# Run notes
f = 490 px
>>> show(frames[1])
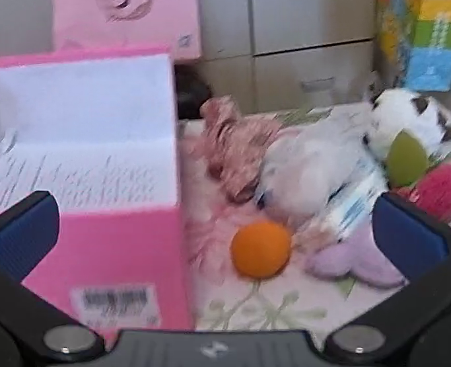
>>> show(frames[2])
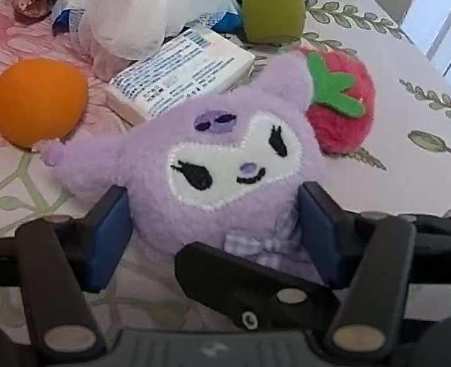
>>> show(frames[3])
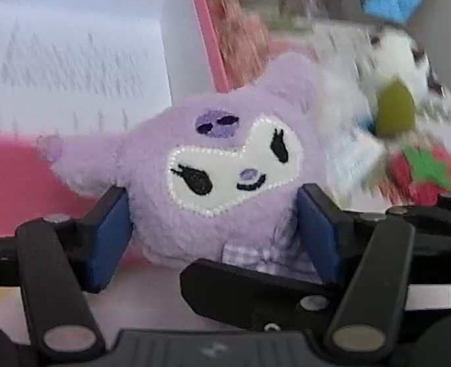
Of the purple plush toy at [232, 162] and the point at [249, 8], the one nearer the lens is the purple plush toy at [232, 162].
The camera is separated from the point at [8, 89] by 14.5 inches.
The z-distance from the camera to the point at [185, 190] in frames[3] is 5.8 inches.
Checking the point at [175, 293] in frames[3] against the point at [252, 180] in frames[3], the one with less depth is the point at [252, 180] in frames[3].
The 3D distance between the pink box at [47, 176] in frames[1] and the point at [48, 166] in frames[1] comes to 0.8 inches.
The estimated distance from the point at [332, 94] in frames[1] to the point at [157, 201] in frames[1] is 38.9 inches.
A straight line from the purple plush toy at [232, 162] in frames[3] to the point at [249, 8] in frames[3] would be 48.5 inches long.
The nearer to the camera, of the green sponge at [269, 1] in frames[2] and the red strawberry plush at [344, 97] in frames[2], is the red strawberry plush.
